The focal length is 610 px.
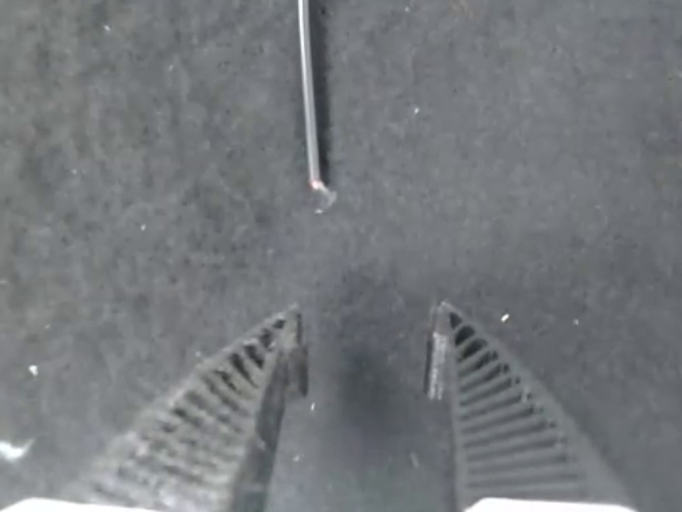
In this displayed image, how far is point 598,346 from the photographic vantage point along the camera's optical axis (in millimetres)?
128

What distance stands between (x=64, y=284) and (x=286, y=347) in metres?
0.057

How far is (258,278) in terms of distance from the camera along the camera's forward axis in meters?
0.133

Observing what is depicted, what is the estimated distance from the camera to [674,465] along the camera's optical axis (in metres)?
0.127

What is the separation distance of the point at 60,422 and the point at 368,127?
0.092 meters

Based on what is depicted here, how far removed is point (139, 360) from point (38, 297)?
1.03 inches

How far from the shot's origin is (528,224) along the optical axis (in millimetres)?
130

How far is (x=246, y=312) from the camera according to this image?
0.133 m

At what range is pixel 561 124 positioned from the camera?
0.131 meters

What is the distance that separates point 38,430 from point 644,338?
0.130 meters

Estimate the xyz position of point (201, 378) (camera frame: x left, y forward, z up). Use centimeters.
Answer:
(2.3, 10.3, -2.0)

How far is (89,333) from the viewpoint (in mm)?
135

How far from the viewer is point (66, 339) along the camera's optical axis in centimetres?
13.5

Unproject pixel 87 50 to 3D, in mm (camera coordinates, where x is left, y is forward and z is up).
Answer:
(56, 137, 46)

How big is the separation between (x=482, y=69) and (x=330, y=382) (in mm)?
75

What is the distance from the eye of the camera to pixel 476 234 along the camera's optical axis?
131 mm

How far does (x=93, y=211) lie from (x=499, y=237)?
0.289 feet

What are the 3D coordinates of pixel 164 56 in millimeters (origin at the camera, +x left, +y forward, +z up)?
(39, 136, 44)
